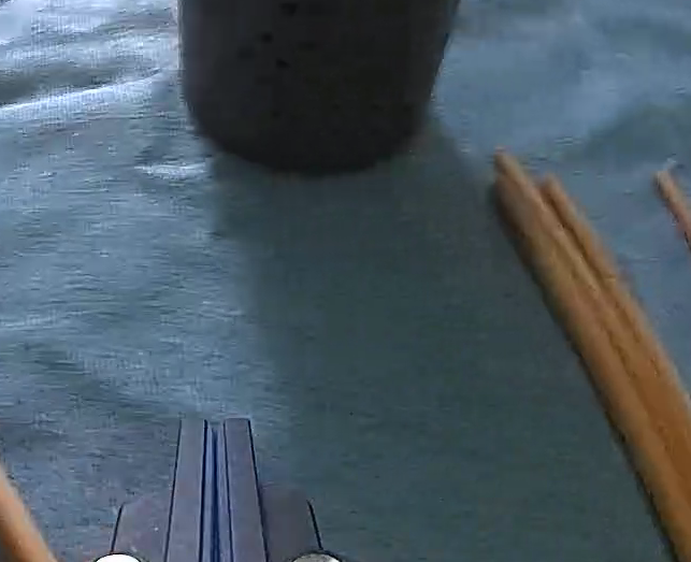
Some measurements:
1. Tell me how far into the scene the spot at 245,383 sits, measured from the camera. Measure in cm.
That's 13.9 centimeters.
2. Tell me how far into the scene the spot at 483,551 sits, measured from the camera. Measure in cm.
That's 12.6 centimeters.
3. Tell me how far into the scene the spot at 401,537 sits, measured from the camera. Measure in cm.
That's 12.6 centimeters.
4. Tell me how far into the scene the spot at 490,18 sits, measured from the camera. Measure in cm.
That's 24.1 centimeters.
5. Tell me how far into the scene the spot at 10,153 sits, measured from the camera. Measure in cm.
That's 16.6 centimeters.
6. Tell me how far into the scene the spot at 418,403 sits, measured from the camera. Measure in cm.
That's 14.4 centimeters.
